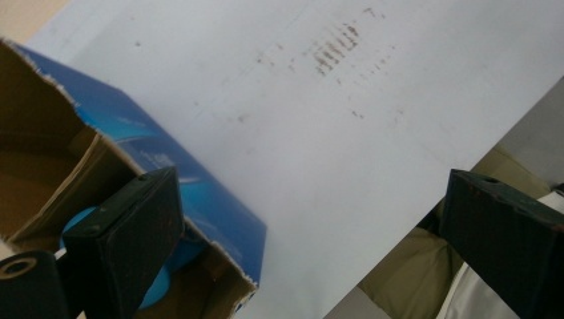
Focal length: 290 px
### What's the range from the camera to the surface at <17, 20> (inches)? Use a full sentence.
From where the picture was taken, the surface at <17, 20> is about 13 inches away.

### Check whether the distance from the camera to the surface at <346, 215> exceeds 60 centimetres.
Nope.

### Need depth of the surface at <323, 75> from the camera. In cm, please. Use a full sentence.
The camera is separated from the surface at <323, 75> by 37 centimetres.

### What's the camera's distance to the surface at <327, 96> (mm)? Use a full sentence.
The camera sees the surface at <327, 96> at a depth of 372 millimetres.

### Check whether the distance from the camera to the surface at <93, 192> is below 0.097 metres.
Nope.

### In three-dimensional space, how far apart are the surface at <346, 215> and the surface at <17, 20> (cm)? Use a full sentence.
The vector from the surface at <346, 215> to the surface at <17, 20> has a length of 47 centimetres.

